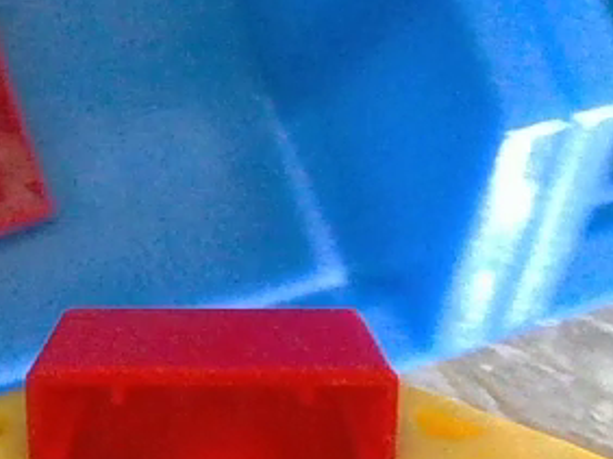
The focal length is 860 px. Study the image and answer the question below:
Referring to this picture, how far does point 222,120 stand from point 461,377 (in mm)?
93

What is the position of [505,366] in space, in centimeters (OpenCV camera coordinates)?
(5.2, 3.6, 24.3)

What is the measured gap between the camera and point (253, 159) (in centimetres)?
22.7

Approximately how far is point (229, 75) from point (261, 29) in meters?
0.015

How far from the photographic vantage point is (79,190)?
0.215m

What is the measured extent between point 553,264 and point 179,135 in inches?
4.02

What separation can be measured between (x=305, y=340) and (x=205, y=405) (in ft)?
0.039

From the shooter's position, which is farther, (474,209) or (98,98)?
(98,98)

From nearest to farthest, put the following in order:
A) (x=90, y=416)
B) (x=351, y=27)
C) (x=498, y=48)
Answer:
(x=90, y=416) < (x=498, y=48) < (x=351, y=27)

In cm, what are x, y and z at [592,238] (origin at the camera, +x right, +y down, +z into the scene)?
(5.9, 0.1, 19.0)

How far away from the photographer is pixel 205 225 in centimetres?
22.2

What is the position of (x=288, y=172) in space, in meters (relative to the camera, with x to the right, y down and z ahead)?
(-0.005, -0.015, 0.228)

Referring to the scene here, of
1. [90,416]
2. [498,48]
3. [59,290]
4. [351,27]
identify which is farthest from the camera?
[59,290]

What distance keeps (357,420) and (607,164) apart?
0.087 m

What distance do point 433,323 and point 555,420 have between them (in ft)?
0.303

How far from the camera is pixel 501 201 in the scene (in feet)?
0.458

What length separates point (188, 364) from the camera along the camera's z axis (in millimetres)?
69

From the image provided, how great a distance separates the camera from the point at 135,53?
0.729ft

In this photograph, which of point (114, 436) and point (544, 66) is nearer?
point (114, 436)

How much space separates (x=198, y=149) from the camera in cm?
22.4

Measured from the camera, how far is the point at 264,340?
7.6 cm

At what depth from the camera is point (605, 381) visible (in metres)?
0.250
